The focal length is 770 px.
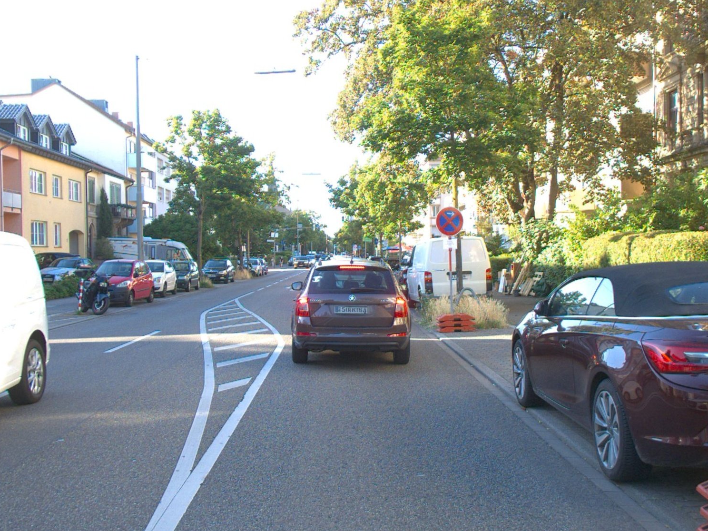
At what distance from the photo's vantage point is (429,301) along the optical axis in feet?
58.7

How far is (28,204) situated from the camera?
45.7 metres

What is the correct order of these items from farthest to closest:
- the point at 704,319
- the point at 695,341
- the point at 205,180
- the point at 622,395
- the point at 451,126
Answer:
the point at 205,180 > the point at 451,126 > the point at 622,395 > the point at 704,319 > the point at 695,341

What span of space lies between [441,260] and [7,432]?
14.2m

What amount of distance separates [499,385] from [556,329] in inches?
106

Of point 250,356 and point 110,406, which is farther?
point 250,356

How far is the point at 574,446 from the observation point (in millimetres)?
6368

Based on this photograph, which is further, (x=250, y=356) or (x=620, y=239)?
(x=620, y=239)

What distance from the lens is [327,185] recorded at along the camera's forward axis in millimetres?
68300

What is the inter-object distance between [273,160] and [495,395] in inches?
1965

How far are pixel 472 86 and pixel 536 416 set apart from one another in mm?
10493

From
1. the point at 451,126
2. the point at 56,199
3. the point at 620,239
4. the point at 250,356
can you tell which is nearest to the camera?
the point at 250,356

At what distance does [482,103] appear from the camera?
65.6ft

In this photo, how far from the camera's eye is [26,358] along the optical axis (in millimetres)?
8038

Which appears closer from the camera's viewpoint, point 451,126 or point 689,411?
point 689,411

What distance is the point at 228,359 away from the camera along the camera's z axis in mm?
11519

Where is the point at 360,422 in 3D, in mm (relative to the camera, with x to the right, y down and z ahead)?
(60, 1395, 7157)

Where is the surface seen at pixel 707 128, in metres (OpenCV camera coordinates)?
(12.56, -4.63, 27.20)

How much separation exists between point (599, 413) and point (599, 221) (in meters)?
16.6

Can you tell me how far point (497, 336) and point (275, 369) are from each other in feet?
18.1

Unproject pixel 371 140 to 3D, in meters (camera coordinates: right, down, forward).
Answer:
(0.41, -2.72, 17.50)

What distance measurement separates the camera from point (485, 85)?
17.9m

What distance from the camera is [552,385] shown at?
8460 mm
